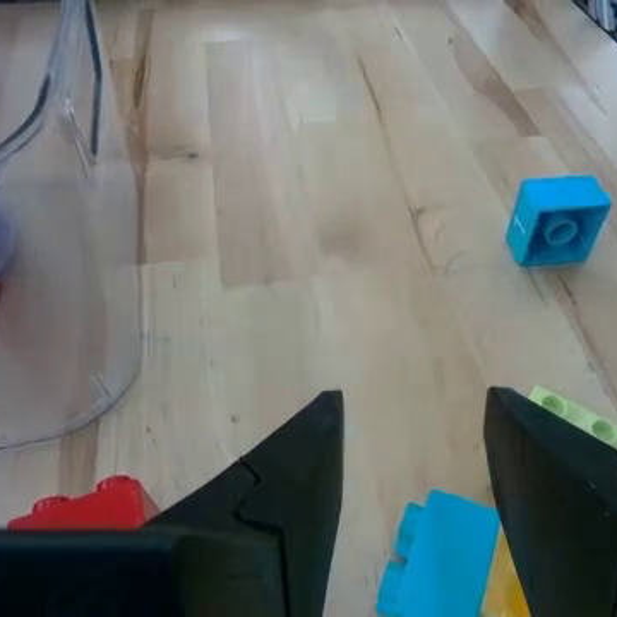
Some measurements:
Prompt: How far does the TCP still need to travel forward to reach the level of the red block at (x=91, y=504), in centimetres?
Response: 1.8 cm

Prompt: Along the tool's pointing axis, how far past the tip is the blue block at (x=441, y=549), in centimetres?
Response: 1.1 cm

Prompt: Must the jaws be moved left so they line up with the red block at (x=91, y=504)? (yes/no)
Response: yes

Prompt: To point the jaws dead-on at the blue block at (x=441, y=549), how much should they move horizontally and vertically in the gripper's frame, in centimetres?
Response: right 0.8 cm; down 4.5 cm

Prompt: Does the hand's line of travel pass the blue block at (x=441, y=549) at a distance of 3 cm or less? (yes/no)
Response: no

